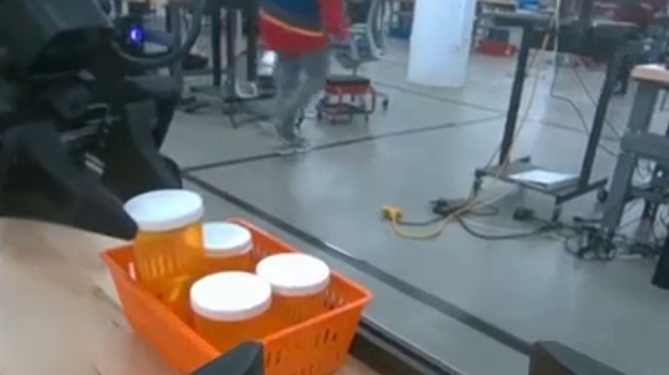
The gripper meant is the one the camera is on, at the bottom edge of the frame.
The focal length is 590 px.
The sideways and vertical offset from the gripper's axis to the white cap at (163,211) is 11.5 cm to the left and 3.6 cm down.
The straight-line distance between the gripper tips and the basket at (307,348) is 23.5 cm.
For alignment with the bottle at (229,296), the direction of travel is left.
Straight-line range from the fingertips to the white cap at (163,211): 26.2 cm.
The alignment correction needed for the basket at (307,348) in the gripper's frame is 3.2 cm to the left and 11.0 cm down.
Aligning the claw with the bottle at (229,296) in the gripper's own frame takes 7.4 cm to the left and 7.6 cm down.
